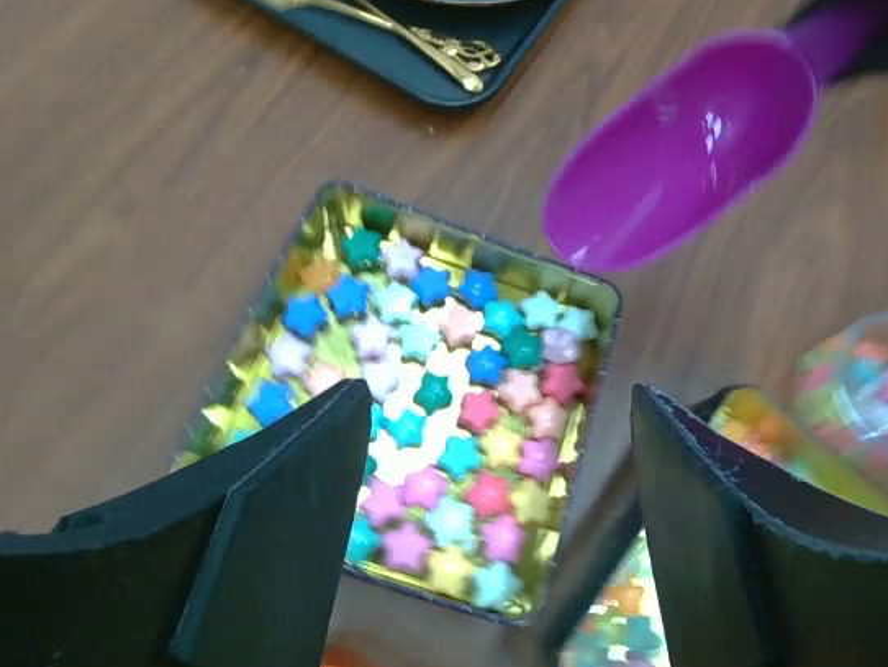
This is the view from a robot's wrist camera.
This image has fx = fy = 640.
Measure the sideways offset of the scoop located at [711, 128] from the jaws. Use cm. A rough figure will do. 8 centimeters to the right.
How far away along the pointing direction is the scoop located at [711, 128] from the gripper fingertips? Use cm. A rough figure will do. About 14 centimeters.
